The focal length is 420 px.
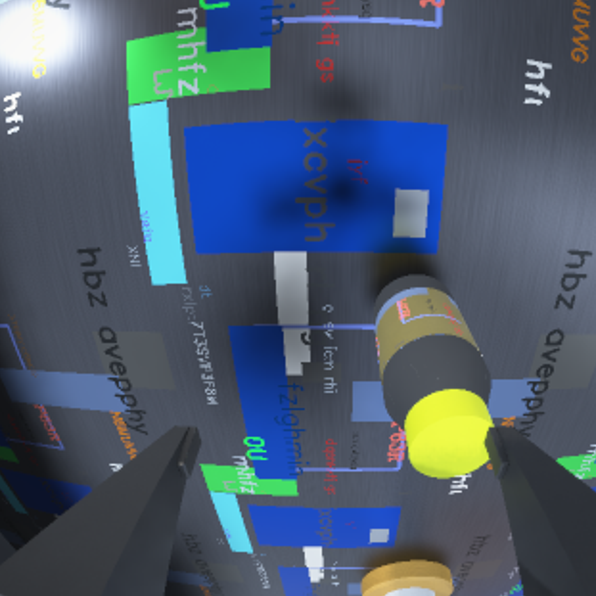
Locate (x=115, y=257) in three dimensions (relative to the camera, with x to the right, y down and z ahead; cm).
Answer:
(-9.7, -2.2, 20.9)

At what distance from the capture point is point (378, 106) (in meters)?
0.165

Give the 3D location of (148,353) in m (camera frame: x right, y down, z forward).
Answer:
(-0.088, 0.031, 0.234)

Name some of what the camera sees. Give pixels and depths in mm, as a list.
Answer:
- bottle (432, 376): 134 mm

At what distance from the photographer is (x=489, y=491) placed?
10.47 inches

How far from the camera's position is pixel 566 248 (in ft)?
0.595

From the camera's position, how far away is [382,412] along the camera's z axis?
0.238m

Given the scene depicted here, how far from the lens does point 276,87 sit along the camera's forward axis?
0.166 meters

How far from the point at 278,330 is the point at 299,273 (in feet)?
0.113

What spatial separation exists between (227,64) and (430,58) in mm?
86

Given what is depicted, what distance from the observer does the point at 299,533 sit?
0.304 meters

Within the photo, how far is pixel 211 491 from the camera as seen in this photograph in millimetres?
287

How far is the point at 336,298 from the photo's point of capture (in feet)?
0.681

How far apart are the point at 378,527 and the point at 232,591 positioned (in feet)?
0.676
